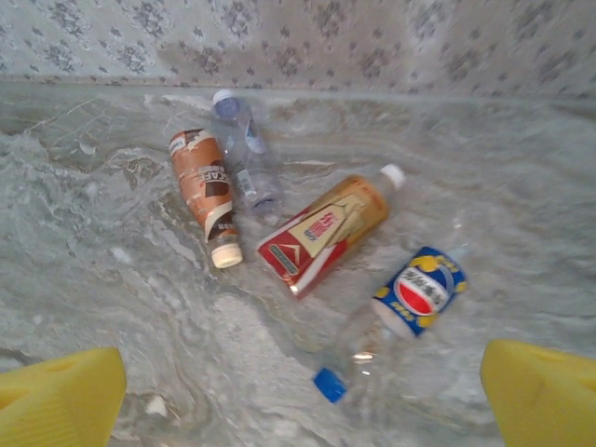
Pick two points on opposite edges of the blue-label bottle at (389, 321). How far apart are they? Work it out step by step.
Actual size ≈ 17.2 cm
Endpoints: (325, 396), (448, 255)
Apparent size = √((448 − 325)² + (396 − 255)²) = 187 px
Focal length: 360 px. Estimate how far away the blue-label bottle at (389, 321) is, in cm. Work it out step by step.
Depth = focal length × actual size ÷ apparent size = 360 × 17.2 ÷ 187 = 33.1 cm
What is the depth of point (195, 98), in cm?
53.3
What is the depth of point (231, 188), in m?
0.422
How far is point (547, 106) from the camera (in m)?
0.481
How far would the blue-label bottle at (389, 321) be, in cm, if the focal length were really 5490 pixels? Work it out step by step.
Depth = focal length × actual size ÷ apparent size = 5490 × 17.2 ÷ 187 = 505.0 cm
